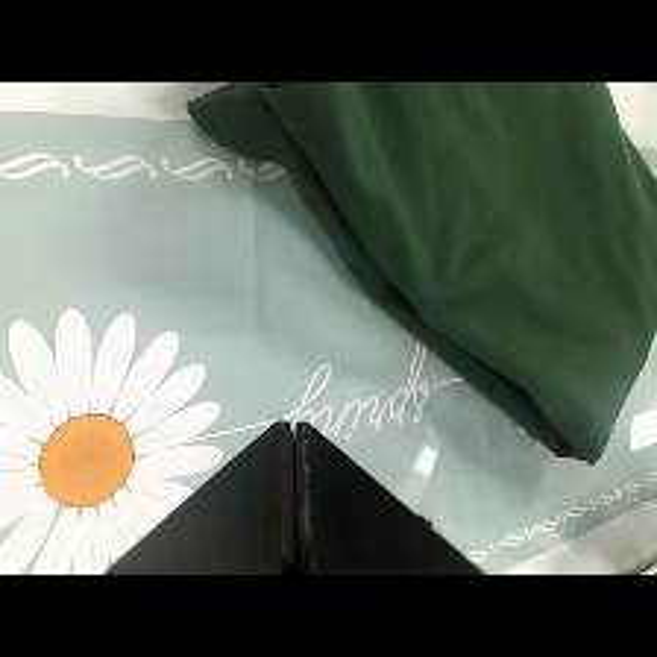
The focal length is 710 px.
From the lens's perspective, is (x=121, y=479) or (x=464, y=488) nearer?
(x=121, y=479)

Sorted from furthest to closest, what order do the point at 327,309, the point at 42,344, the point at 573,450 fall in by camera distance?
1. the point at 573,450
2. the point at 327,309
3. the point at 42,344

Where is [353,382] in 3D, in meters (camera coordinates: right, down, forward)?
(0.023, 0.021, 0.351)

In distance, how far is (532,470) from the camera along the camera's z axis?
44.4 centimetres

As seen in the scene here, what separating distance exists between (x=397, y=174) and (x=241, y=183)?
0.070m

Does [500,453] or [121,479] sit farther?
[500,453]

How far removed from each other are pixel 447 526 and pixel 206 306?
20.2 cm

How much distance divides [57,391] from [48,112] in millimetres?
102

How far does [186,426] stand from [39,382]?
64mm

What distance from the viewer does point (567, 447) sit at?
17.29 inches

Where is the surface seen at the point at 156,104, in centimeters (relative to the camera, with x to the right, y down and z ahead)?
(-5.8, -9.2, 27.6)

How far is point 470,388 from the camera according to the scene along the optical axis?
0.402 m

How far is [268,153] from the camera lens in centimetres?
30.4

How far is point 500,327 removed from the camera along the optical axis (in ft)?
1.197

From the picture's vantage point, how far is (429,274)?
1.103 ft

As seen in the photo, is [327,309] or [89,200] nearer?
[89,200]

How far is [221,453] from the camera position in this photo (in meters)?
0.311

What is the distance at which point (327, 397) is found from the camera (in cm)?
34.2

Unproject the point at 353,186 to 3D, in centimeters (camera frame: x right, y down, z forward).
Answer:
(2.0, -6.6, 30.4)

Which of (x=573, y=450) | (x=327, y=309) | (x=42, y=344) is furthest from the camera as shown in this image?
(x=573, y=450)

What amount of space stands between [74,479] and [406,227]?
0.582 feet

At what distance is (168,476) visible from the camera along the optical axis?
11.68 inches

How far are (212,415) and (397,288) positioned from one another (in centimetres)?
11.8
